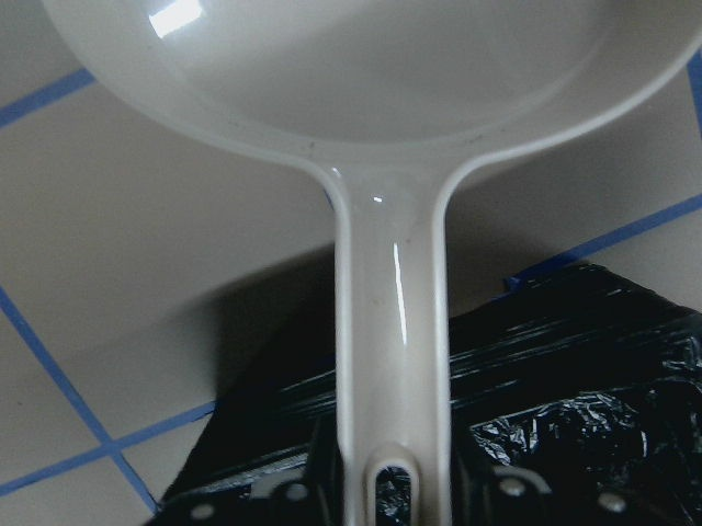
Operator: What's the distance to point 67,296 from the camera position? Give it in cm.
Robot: Somewhere near 34.6 centimetres.
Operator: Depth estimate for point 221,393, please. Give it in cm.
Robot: Its depth is about 37.6 centimetres.
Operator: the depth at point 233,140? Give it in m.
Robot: Point 233,140 sits about 0.198 metres away.
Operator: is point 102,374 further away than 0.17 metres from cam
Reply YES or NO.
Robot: YES.
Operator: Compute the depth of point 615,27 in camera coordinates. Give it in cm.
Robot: The camera is 17.4 centimetres from point 615,27.
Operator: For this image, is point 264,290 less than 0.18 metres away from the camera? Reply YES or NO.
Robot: NO.
